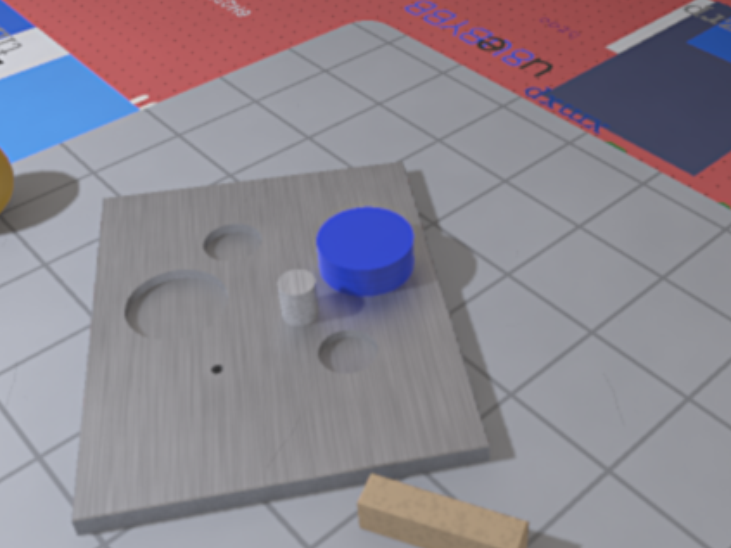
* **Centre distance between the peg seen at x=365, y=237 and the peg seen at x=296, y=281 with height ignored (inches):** 1.5
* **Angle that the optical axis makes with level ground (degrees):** 42
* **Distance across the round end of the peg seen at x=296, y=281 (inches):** 0.6
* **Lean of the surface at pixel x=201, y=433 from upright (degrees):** 90
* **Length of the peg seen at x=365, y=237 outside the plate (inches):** 0.6
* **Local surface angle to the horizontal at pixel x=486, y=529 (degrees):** 1
